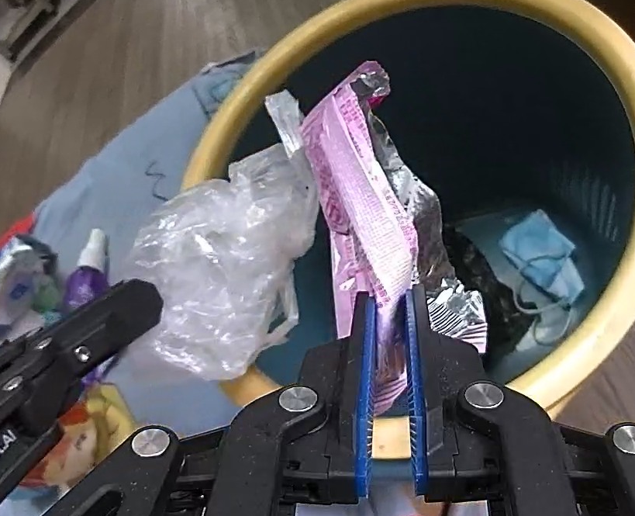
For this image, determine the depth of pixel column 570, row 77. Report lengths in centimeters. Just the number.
21.5
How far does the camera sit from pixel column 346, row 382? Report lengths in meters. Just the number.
0.088
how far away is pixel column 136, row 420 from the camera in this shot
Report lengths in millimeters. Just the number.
269
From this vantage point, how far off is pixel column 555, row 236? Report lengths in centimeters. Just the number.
38.4
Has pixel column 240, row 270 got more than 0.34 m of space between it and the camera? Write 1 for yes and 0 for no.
0
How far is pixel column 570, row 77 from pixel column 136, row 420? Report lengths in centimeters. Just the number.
32.0
